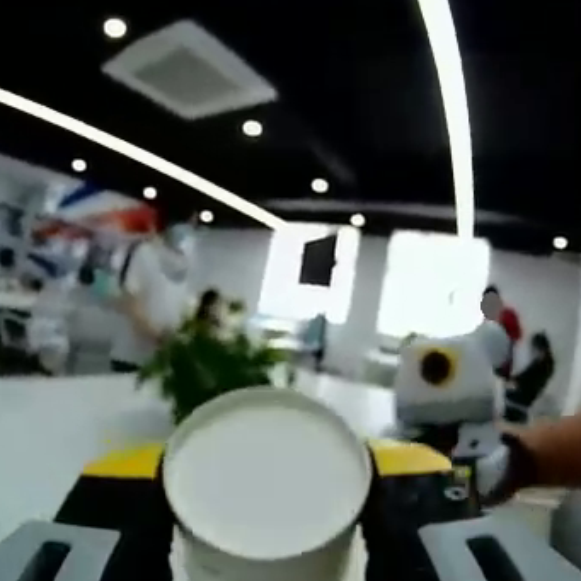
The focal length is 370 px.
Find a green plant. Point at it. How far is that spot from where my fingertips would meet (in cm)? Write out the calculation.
Where the fingertips would meet: at (248, 429), depth ≈ 12.4 cm
Green plant: at (203, 363), depth ≈ 74.7 cm
Ahead = object depth − fingertip depth = 74.7 − 12.4 = 62.3 cm
Right of the fingertips ≈ -10.7 cm
Down from the fingertips ≈ 10.6 cm
Straight-line distance = √(ahead² + right² + down²) = √(62.3² + (-10.7)² + 10.6²) = 64.1 cm
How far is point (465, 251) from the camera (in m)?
4.994
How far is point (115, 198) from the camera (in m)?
5.737
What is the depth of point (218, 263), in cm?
725.2
